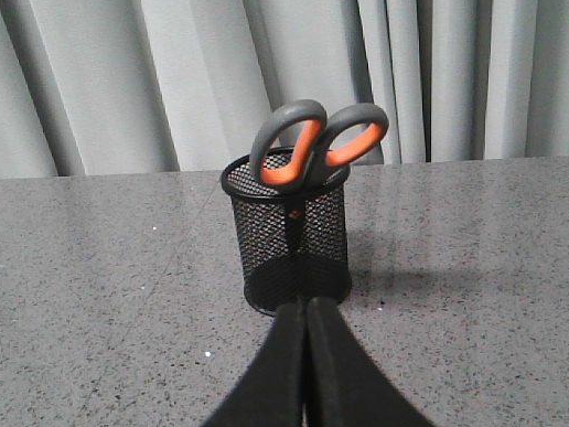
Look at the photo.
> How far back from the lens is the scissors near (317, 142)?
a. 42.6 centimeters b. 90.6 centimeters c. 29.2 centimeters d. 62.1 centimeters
c. 29.2 centimeters
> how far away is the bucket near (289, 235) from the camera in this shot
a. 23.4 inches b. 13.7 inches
b. 13.7 inches
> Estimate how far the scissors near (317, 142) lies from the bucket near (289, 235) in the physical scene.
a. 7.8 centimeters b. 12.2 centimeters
a. 7.8 centimeters
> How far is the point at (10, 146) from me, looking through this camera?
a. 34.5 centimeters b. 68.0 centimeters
b. 68.0 centimeters
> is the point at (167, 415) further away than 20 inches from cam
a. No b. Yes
a. No
